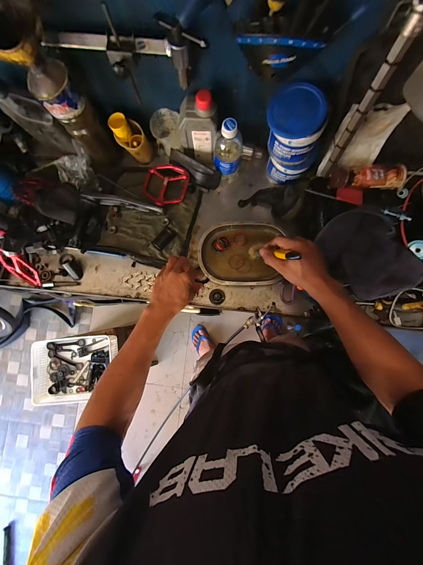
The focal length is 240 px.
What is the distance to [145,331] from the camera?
44.1 cm

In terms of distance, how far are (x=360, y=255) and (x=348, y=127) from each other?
237 millimetres

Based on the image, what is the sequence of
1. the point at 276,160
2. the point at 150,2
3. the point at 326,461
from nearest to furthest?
the point at 326,461
the point at 150,2
the point at 276,160

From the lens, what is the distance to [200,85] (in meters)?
0.472

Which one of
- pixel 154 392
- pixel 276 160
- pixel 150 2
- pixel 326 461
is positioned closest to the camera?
pixel 326 461

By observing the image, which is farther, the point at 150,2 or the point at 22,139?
the point at 22,139

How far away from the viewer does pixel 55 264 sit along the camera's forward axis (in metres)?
0.627

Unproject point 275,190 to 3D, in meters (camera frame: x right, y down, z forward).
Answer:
(0.152, -0.220, 0.574)

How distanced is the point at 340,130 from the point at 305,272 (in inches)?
11.15

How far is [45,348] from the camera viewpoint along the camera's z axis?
1011 mm

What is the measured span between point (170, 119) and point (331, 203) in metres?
0.421

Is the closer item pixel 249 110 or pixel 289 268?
pixel 289 268

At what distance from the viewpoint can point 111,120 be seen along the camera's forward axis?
52.7cm

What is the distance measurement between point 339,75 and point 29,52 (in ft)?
1.577

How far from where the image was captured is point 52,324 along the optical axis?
1.462 m

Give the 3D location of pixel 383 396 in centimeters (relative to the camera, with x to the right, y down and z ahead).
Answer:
(27.5, 18.1, 38.3)

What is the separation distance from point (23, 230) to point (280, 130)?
1.947ft

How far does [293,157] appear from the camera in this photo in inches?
19.52

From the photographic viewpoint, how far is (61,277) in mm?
616

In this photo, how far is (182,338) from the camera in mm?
1420

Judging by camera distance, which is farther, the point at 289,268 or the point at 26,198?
the point at 26,198

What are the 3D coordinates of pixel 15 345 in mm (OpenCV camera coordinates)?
(-1217, 389, 1489)

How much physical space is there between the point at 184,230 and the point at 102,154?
0.282m
